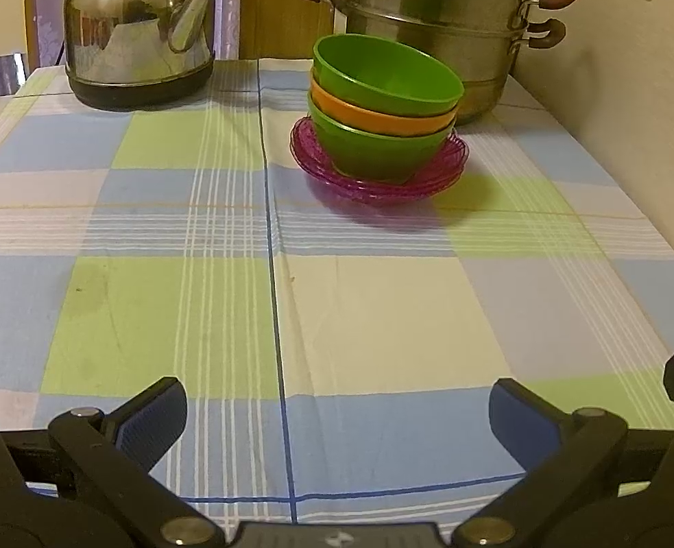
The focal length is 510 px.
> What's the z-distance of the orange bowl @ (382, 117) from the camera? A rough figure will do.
about 42 cm
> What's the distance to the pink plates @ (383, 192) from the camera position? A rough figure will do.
about 46 cm
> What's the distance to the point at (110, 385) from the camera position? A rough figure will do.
about 33 cm
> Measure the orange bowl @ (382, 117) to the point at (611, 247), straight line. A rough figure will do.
about 29 cm
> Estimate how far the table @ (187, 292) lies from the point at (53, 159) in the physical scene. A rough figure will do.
about 28 cm
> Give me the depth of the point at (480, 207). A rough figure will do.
about 52 cm
